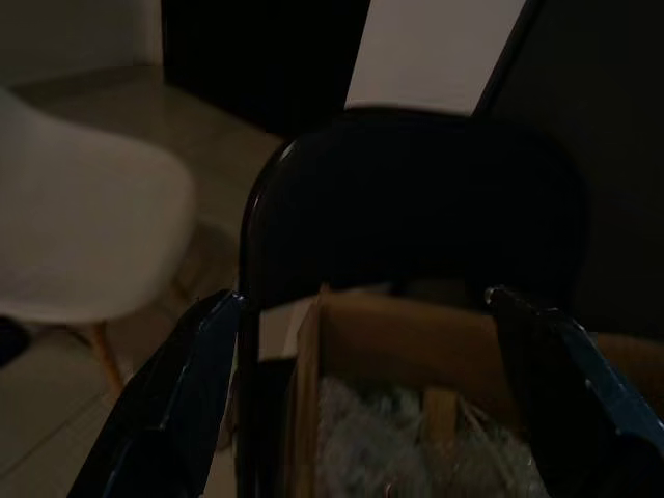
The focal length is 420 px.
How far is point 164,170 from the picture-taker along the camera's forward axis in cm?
83.7

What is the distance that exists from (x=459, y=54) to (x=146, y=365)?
1.610 ft

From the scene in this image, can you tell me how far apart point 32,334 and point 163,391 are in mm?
1032

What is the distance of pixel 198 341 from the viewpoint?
0.080 m

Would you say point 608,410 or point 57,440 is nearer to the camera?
point 608,410

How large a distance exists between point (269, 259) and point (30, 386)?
0.715m

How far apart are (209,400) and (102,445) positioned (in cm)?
2.0

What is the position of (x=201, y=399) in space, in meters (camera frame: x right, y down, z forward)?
(-0.025, 0.028, 0.079)

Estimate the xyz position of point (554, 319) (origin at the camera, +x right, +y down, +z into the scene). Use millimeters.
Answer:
(43, 14, 83)

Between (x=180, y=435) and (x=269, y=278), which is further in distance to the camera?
(x=269, y=278)

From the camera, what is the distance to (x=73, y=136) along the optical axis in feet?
2.751

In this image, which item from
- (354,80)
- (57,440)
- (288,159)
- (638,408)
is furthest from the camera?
(57,440)

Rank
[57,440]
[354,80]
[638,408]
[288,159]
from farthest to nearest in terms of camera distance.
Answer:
1. [57,440]
2. [354,80]
3. [288,159]
4. [638,408]

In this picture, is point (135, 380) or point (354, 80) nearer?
point (135, 380)

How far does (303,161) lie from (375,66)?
0.670 feet

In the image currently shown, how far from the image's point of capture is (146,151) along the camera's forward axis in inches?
33.53

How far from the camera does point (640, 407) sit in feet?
0.214

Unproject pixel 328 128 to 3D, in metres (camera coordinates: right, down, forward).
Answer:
(-0.008, -0.117, 0.413)

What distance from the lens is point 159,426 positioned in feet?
0.216

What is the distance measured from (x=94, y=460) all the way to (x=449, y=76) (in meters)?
0.510

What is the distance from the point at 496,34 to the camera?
44.7cm

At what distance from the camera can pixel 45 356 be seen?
86.8 cm

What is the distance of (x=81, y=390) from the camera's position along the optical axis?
845mm
